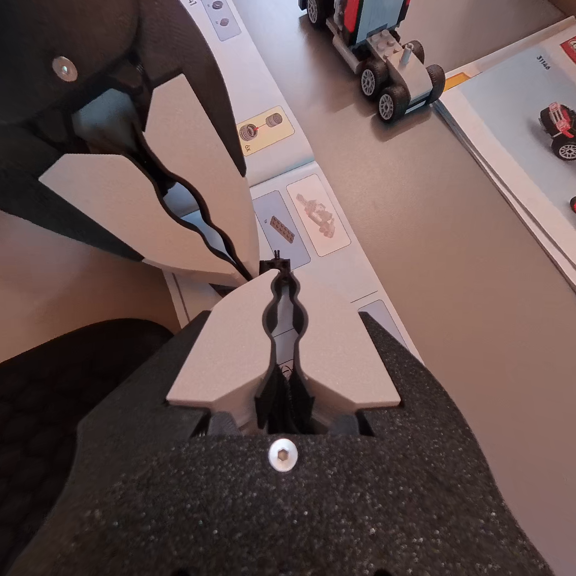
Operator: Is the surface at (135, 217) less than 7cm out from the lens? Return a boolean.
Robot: False
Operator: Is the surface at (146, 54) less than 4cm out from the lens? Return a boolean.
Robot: False
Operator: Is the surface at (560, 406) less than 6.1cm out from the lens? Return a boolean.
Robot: False
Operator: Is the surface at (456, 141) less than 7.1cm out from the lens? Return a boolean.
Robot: False
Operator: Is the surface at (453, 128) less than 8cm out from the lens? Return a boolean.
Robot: False
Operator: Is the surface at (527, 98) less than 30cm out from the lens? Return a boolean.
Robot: True
